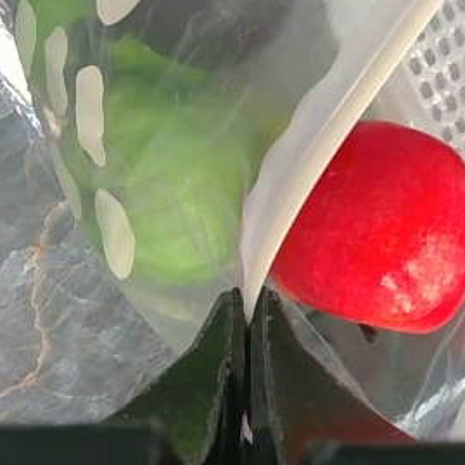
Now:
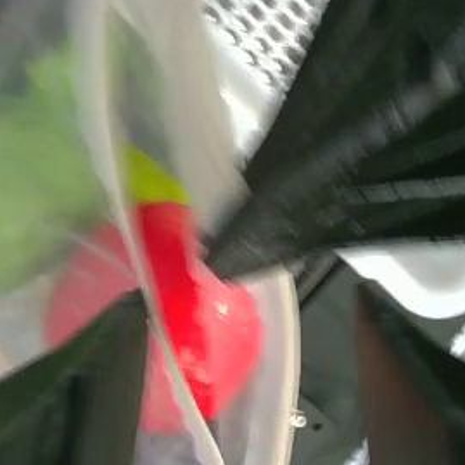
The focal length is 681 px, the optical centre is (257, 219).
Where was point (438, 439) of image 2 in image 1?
on the gripper
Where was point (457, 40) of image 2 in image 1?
moved
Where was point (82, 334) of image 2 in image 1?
on the gripper
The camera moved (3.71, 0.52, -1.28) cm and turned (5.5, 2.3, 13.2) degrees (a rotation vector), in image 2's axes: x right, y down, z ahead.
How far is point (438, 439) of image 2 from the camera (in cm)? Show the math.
In image 1: it moves with the camera, so can't triangulate
Depth ≈ 8.1 cm
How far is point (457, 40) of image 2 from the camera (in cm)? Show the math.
In image 1: it moved, so can't triangulate
Depth ≈ 9.7 cm
